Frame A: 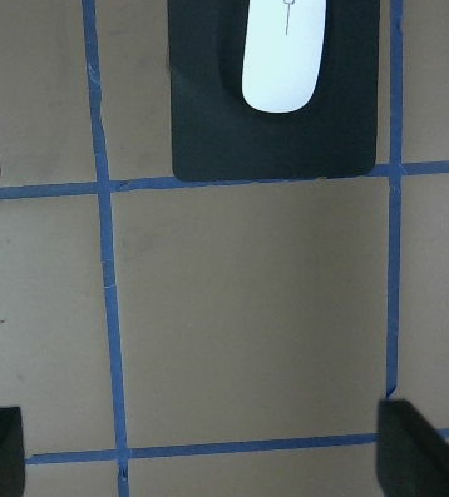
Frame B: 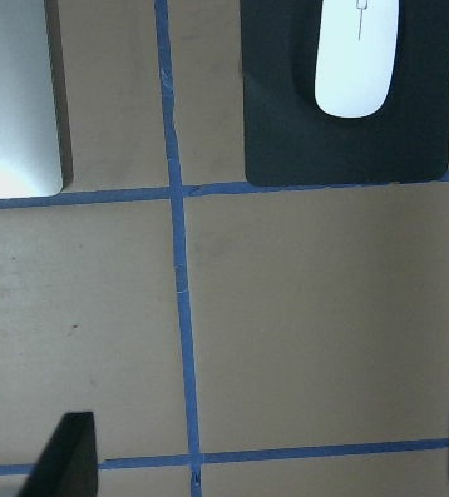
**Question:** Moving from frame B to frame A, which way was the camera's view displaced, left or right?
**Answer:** Right.

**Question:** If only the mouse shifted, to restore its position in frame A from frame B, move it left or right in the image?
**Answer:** Left.

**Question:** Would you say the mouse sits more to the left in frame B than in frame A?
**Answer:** No.

